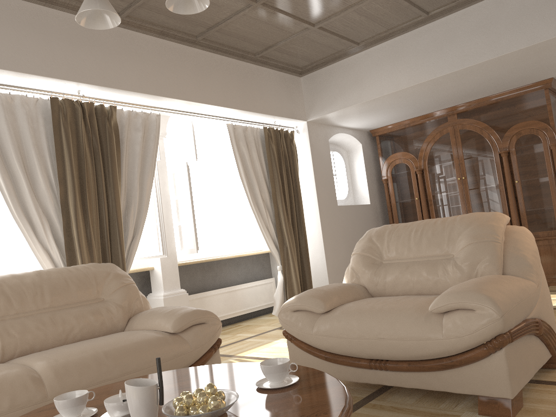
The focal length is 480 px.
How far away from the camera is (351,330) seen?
2.52 metres

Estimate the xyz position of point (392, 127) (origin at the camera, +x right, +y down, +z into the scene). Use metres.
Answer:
(1.59, -1.12, 6.66)

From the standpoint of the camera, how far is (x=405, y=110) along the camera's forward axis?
5.99m

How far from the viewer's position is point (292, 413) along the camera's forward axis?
1342 millimetres

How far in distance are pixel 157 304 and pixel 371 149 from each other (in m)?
3.85

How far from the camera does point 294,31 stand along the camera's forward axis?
4720mm

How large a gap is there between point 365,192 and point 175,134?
2.75 meters

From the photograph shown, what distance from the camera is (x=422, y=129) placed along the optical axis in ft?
21.1

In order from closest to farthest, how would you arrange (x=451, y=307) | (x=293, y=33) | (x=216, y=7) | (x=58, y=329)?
(x=451, y=307)
(x=58, y=329)
(x=216, y=7)
(x=293, y=33)

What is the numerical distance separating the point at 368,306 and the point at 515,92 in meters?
4.23

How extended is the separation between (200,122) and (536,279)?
379 centimetres

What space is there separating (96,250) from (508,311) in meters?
2.95

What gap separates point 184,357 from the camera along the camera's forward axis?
8.64 ft

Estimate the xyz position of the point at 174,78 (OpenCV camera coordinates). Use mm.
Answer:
(-958, -1198, 4437)

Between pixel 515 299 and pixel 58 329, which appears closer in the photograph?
pixel 515 299

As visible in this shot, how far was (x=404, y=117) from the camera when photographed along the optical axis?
636 cm

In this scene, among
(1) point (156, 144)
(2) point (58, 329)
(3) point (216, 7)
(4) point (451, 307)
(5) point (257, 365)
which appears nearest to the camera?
(5) point (257, 365)

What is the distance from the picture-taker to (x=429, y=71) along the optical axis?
4841 mm

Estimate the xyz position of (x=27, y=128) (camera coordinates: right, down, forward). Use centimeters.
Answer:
(-185, -59, 355)

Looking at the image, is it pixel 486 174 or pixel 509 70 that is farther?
pixel 486 174

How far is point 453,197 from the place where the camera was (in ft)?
20.2

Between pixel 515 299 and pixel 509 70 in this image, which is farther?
pixel 509 70

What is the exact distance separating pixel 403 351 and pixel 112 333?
1733 millimetres
